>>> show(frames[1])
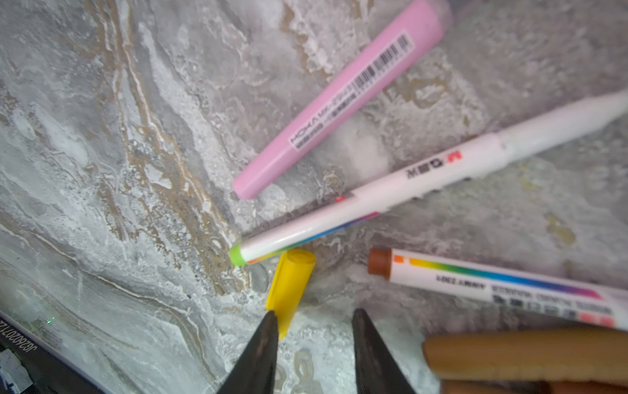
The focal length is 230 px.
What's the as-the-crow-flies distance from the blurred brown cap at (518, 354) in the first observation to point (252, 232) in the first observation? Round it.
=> 0.10 metres.
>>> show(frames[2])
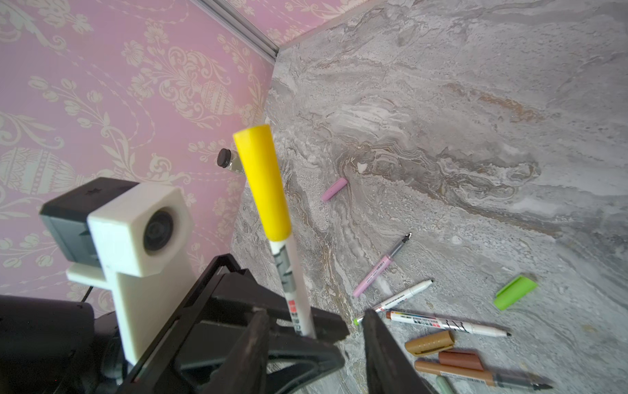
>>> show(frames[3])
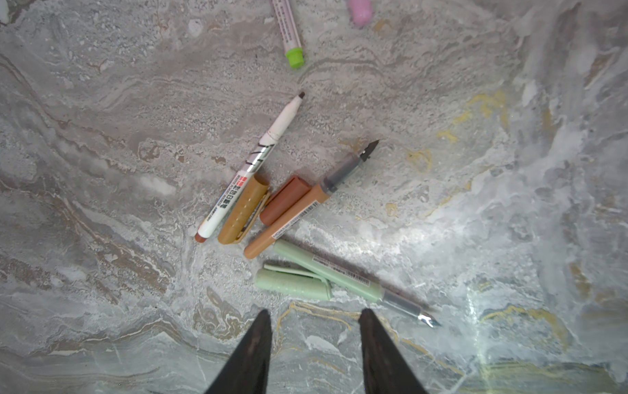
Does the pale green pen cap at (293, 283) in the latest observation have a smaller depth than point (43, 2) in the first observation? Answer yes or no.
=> No.
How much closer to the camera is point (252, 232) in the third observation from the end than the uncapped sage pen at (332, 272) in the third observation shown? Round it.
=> 0.06 metres.
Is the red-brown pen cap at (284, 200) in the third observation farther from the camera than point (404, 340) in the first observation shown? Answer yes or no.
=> Yes.
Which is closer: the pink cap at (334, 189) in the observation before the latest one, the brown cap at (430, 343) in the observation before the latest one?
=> The brown cap.
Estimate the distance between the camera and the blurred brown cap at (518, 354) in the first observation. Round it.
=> 0.07 metres.
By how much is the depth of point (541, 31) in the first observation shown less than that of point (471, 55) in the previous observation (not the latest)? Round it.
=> 0.25 metres.
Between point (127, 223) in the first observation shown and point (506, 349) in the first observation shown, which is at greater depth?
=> Point (127, 223) in the first observation shown.
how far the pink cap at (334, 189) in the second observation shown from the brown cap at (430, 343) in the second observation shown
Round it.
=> 0.25 metres.
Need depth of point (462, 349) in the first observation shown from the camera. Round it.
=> 0.08 metres.
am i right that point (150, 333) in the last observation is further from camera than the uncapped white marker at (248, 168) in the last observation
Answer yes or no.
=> Yes.
